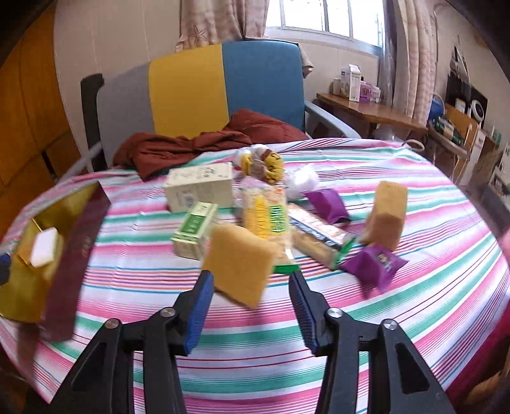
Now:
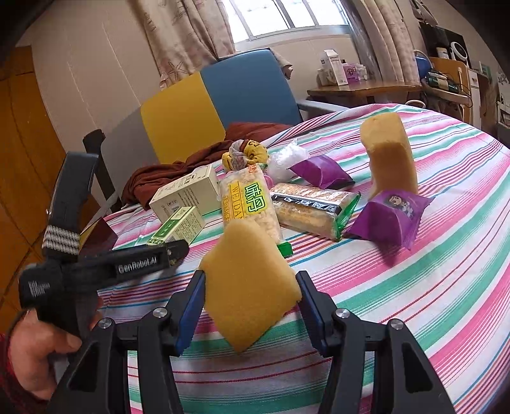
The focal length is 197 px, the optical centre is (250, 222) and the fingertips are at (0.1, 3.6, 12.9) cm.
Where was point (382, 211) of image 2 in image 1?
[371, 262]
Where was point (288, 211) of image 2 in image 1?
[300, 237]
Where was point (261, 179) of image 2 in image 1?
[284, 202]
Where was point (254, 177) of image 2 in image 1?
[279, 199]
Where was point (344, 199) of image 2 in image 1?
[344, 238]
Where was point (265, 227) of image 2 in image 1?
[282, 248]
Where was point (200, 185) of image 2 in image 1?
[220, 183]
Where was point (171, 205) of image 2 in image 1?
[184, 193]
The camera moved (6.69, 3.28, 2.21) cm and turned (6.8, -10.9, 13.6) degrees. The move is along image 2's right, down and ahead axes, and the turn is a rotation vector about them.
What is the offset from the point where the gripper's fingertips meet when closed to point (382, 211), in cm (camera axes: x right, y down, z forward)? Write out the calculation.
Same point in image 1: (371, 262)
Lens distortion: too large to triangulate
Depth ≈ 11.6 cm
Right of the camera ≈ 9.4 cm
Down from the camera ≈ -0.8 cm
Offset = (right, down, depth) − fingertips = (9.4, -0.8, 11.6) − (0.1, 3.6, 12.9) = (9.3, -4.4, -1.3) cm
If I closed now, would that point be between the fingertips? no
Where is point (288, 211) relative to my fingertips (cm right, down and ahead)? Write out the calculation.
Same point in image 1: (300, 237)
Lens distortion: small
With the camera's turn undone = (300, 237) rotated by (-6.8, 10.9, -13.6) degrees = (348, 245)
Shift in x = 348 − 288 = 60 px
Pixels from centre = 348 − 250 = 98 px
Depth = (focal length × move right − pixels from centre × move ahead) / shift = (197 × 6.69 − 98 × 2.21) / 60 = (1317.93 − 216.58) / 60 = 1101.35 / 60 = 18.4 cm
Right of the camera = (x − centre x) × depth / focal length = (288 − 250) × 18.4 / 197 = 3.5 cm
Down from the camera = (y − centre y) × depth / focal length = (211 − 222) × 18.4 / 197 = -1.0 cm
Offset = (right, down, depth) − fingertips = (3.5, -1.0, 18.4) − (0.1, 3.6, 12.9) = (3.4, -4.6, 5.5) cm
If I closed now, would that point be between the fingertips? no
